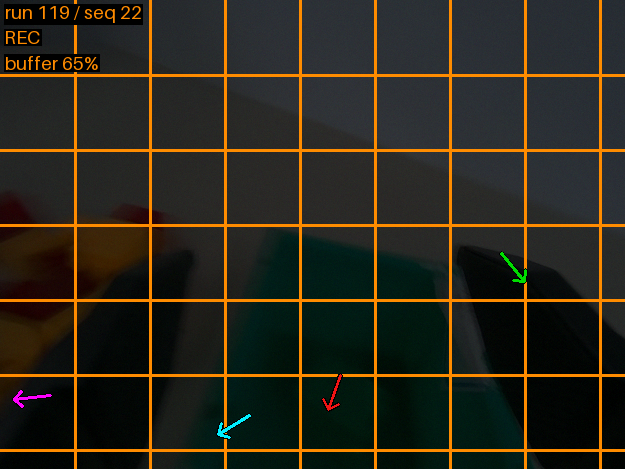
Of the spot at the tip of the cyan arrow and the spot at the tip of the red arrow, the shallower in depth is the spot at the tip of the cyan arrow.
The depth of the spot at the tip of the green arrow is 7cm.
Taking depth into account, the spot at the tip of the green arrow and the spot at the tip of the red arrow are 16cm apart.
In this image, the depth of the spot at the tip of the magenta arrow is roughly 6cm.
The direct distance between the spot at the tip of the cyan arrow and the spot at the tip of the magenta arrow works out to 10cm.
